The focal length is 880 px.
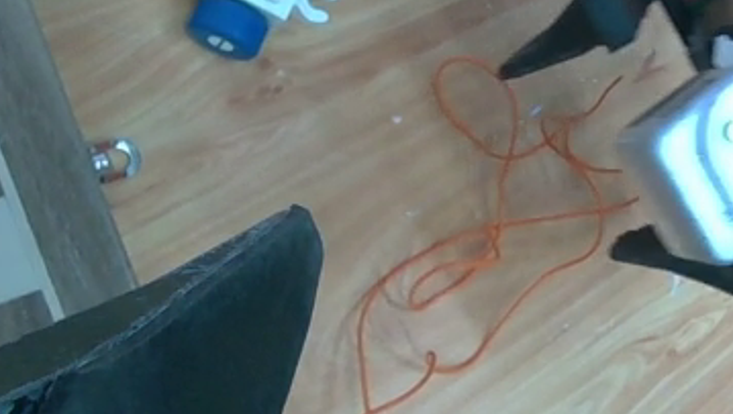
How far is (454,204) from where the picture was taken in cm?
38.5

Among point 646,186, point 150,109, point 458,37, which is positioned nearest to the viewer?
point 646,186

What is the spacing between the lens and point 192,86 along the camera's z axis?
0.35 metres

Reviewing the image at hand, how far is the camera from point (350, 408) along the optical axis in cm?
36.1

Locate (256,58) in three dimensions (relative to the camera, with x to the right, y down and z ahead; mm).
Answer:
(-41, -59, 361)

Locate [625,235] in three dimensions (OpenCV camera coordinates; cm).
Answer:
(11.3, 1.3, 37.7)

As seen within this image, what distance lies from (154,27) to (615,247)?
206mm

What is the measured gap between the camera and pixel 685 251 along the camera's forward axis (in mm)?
222

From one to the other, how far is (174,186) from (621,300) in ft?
0.68

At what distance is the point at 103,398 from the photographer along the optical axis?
0.298 feet

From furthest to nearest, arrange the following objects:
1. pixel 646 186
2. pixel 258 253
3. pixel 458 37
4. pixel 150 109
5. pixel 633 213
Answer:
pixel 633 213 → pixel 458 37 → pixel 150 109 → pixel 646 186 → pixel 258 253

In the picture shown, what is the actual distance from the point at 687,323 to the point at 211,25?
26.3 centimetres

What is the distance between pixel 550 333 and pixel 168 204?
170mm

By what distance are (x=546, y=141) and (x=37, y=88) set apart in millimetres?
208

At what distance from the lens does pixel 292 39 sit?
0.37 m

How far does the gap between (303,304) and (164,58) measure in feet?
0.72

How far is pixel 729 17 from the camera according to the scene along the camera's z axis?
11.44 inches

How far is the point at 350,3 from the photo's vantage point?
0.38m

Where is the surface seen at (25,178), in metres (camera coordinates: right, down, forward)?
(-0.103, -0.010, 0.306)

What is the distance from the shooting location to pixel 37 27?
12.27 inches

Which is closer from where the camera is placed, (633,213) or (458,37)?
(458,37)

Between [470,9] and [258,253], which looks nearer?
[258,253]

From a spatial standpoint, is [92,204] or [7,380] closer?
[7,380]
